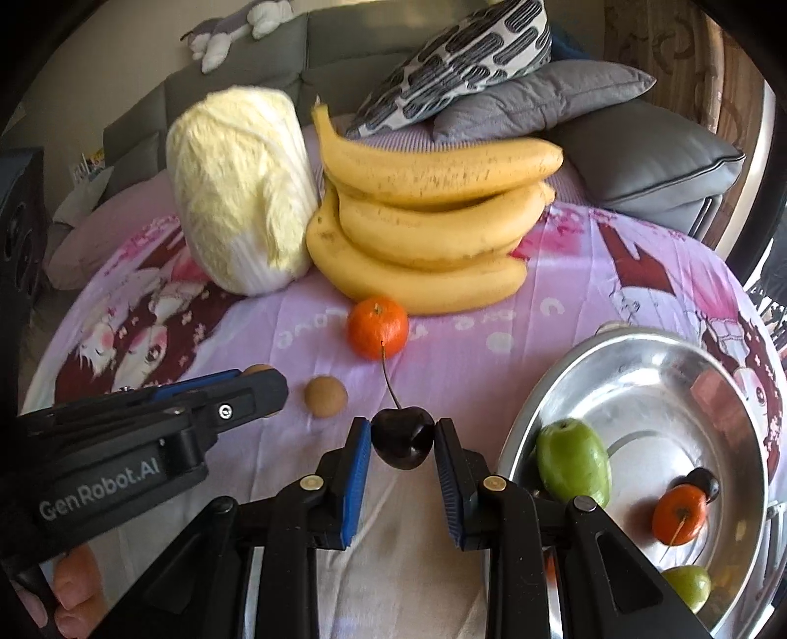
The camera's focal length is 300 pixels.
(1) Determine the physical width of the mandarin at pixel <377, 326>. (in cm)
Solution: ~3.8 cm
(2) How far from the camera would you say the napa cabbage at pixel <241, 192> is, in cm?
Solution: ~14.4 cm
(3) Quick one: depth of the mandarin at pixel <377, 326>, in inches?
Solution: ~7.0 in
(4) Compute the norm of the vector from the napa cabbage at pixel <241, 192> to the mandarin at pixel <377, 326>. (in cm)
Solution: ~11.8 cm
